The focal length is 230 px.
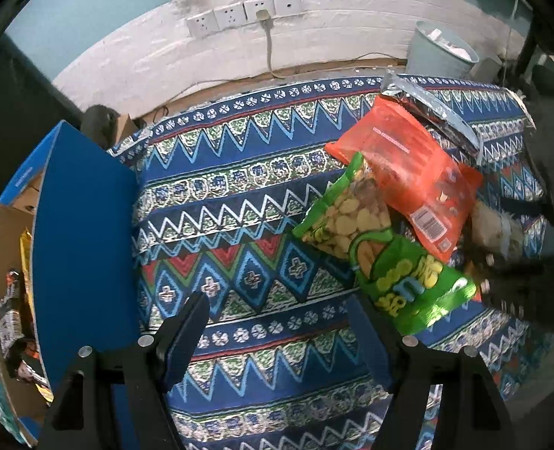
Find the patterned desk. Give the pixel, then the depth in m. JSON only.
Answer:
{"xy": [241, 191], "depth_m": 0.192}

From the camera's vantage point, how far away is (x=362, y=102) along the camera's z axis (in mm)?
202

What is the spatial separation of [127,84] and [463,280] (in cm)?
93.2

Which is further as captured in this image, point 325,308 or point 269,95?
point 269,95

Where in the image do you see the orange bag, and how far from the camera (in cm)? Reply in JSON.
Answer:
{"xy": [409, 172], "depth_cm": 16.0}

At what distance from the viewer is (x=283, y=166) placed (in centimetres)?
19.9

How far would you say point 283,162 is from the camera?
200mm

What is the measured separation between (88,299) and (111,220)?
7.4cm

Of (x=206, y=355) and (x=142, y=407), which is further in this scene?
(x=206, y=355)

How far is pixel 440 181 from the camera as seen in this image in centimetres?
15.3

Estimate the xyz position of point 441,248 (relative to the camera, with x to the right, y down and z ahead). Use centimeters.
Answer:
(14.2, 1.9, 16.1)

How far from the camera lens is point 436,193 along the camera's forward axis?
15.5 centimetres

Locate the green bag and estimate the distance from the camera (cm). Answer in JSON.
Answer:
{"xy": [383, 254], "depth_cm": 12.4}

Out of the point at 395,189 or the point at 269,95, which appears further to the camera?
the point at 269,95

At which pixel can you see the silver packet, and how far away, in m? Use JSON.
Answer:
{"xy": [432, 108], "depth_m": 0.172}

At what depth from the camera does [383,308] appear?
133 mm

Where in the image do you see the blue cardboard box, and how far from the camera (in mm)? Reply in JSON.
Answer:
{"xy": [80, 243], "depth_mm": 122}

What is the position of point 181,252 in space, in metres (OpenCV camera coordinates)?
(-0.077, 0.021, 0.174)

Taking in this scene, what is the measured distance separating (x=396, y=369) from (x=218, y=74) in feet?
2.829

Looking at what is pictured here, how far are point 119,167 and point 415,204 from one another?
0.269m

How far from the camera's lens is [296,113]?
205 millimetres

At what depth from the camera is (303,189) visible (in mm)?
194
